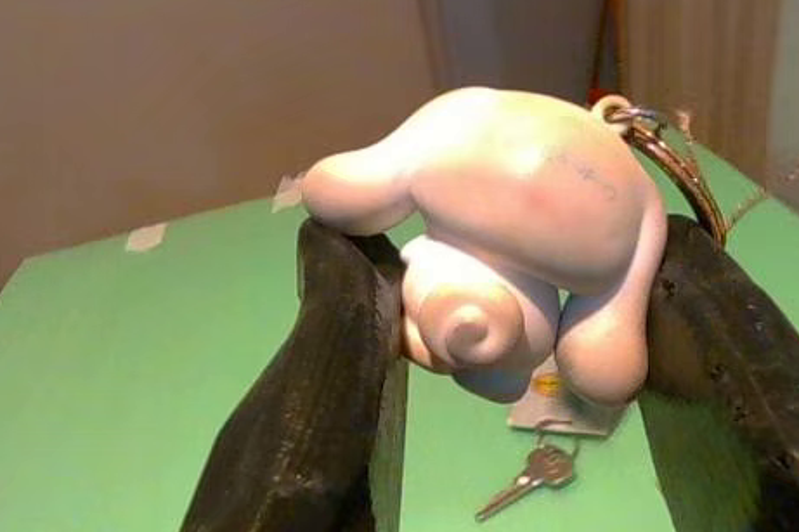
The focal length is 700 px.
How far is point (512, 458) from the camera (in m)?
0.326
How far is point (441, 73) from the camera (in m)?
1.222
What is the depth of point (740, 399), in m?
0.064
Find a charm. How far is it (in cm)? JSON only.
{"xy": [536, 201], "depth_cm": 7.7}
